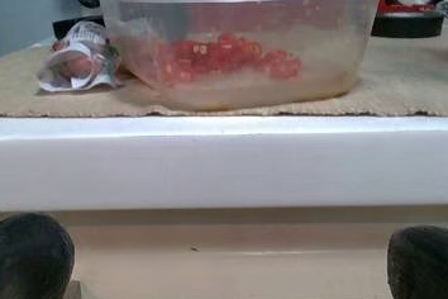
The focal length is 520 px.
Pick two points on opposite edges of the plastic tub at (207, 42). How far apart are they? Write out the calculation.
True size ≈ 13.3 cm
Opposite edges: (114, 45), (369, 37)
Size in pixels = √((369 − 114)² + (45 − 37)²) = 255 px
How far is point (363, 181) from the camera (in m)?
0.232
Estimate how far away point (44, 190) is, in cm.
23.8
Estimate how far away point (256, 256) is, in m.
0.264
